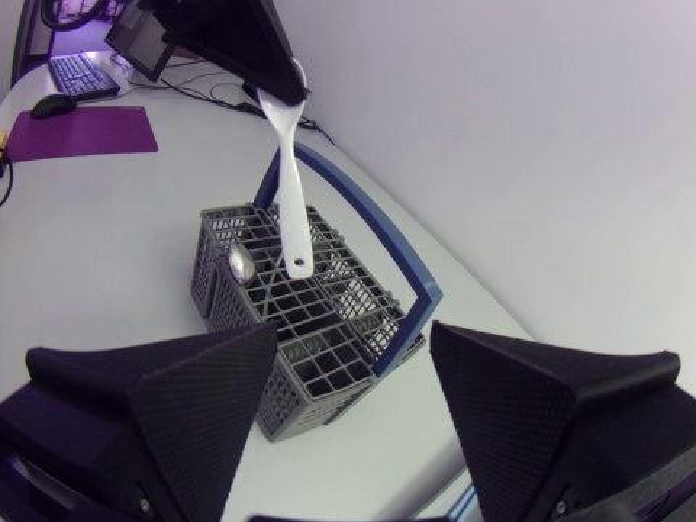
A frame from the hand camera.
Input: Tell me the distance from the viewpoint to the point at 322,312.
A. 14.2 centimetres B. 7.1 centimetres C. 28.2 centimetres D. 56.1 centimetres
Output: C
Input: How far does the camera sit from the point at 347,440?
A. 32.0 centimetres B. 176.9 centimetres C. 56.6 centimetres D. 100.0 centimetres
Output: A
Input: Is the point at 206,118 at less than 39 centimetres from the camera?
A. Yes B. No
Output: B
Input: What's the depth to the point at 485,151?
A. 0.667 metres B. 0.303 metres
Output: A
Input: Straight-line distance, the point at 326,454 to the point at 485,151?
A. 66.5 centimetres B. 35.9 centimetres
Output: A
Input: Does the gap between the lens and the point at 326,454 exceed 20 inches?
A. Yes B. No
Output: B
